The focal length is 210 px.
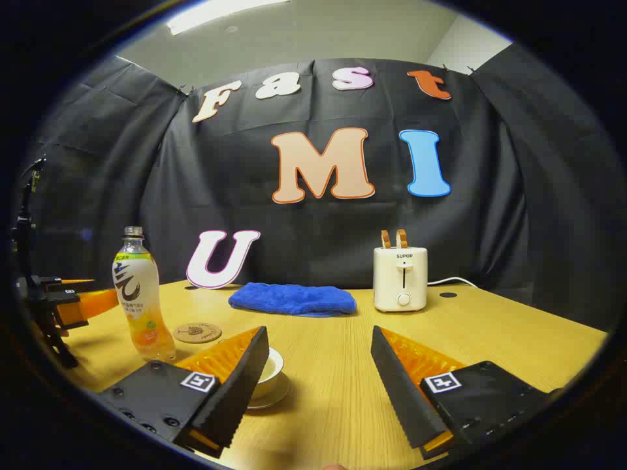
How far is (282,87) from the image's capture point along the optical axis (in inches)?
33.06

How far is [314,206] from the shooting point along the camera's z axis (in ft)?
2.472

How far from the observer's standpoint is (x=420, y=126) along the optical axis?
2.219ft

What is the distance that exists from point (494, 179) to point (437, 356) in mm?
884

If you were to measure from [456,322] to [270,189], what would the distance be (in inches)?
30.57

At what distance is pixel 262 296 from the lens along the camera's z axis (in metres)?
0.526

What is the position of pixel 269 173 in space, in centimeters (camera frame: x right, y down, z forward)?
(-17.9, -28.1, 79.7)

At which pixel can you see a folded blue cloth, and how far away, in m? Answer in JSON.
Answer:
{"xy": [292, 299], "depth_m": 0.516}

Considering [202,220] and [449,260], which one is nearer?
[449,260]

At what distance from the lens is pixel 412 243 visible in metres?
0.661

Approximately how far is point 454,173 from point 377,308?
0.628 metres

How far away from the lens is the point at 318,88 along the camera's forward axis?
2.608 ft

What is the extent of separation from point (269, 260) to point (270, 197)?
0.276m

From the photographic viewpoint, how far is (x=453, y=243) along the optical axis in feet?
2.041

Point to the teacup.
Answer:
[272, 369]

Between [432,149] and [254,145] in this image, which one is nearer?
[432,149]

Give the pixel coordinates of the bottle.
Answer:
(140, 294)

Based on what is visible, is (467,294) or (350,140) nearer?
(467,294)

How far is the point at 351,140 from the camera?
0.730 m

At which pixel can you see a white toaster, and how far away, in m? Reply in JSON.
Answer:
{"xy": [400, 277], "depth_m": 0.428}

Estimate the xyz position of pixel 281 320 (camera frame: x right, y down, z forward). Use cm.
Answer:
(-7.3, 21.6, 43.1)

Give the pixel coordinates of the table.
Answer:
(493,339)
